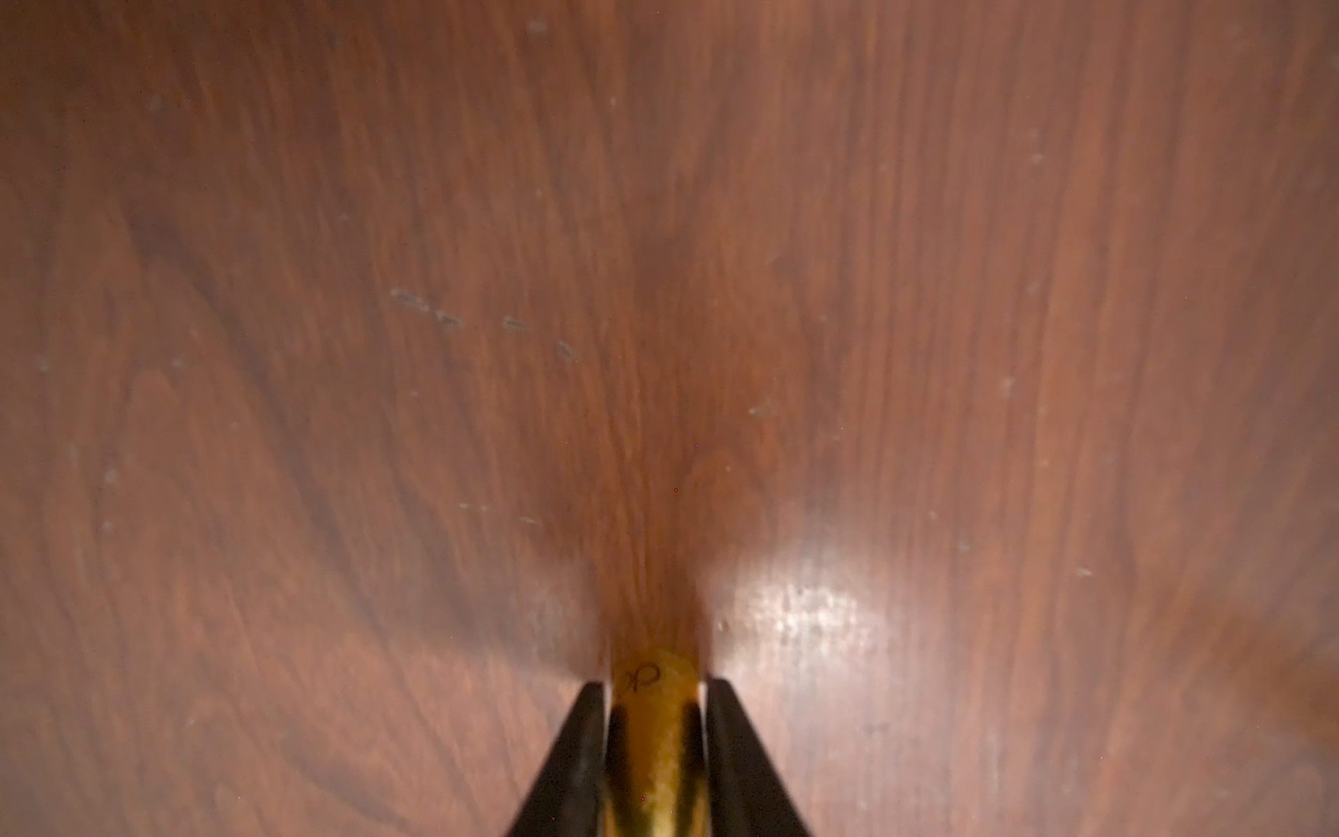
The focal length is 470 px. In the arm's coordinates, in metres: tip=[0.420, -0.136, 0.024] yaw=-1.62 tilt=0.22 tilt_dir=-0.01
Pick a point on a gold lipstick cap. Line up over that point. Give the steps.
Gold lipstick cap: at (657, 725)
Where the gripper would land: (659, 697)
Offset right in the image ≈ 0.000 m
Offset up in the image ≈ 0.006 m (as if seen from straight overhead; perspective puts the point's pixel below the landing spot)
Image right, in the arm's axes = (cos(yaw), sin(yaw)) = (cos(-1.62), sin(-1.62)) = (-0.049, -0.999)
Image up, in the arm's axes = (-sin(yaw), cos(yaw)) = (0.999, -0.049)
Move = offset right × image right + offset up × image up = 0.000 × (-0.049, -0.999) + 0.006 × (0.999, -0.049) = (0.006, 0.000) m
New position = tip + move = (0.420, -0.136) + (0.006, 0.000) = (0.426, -0.136) m
Length of the move = √(0.006² + 0.000²) = 0.006 m
Lined up to begin with (within 0.02 m)? 0.006 < 0.02, so yes
